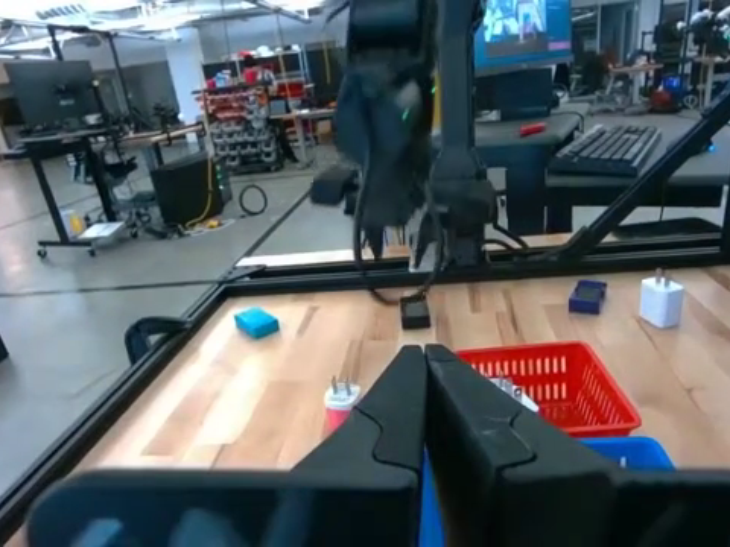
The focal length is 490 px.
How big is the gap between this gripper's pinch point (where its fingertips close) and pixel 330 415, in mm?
341

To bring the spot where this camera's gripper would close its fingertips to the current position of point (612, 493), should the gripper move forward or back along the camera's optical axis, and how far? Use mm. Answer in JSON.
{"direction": "back", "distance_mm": 73}

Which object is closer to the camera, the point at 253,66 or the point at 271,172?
the point at 253,66

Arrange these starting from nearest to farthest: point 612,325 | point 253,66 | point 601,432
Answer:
point 601,432
point 612,325
point 253,66

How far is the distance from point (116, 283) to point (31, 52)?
107.19 inches

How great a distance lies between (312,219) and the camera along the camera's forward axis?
3.77 metres

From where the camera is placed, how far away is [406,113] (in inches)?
15.52

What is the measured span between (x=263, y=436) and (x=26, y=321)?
3048 mm

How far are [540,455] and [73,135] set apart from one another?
398.0 cm

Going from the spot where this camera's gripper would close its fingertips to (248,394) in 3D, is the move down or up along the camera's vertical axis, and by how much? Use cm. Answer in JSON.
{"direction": "down", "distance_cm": 10.5}

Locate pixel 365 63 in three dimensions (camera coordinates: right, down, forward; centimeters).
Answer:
(0.0, -17.1, 40.0)

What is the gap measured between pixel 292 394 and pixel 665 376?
0.36 meters

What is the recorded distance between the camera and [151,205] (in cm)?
405.7

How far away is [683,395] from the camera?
41.8cm

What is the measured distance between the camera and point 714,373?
17.35 inches

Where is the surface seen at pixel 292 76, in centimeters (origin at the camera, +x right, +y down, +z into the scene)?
(-66.5, -180.9, 454.7)

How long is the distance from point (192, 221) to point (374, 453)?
4.15m

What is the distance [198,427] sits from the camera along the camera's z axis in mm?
469

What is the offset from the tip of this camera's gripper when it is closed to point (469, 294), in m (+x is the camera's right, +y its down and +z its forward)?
(0.127, 0.008, 0.551)

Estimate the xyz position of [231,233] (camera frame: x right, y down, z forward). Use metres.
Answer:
(-1.036, -0.313, 3.865)

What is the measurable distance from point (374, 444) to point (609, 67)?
192.19 inches

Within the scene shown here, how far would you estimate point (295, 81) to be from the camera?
456.0 centimetres

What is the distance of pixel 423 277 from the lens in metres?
0.71

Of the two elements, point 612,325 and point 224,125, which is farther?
point 224,125

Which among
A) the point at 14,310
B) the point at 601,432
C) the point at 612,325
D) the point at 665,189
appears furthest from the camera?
the point at 14,310

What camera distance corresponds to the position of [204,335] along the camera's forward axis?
0.65 m

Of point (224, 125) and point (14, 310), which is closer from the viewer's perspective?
point (14, 310)
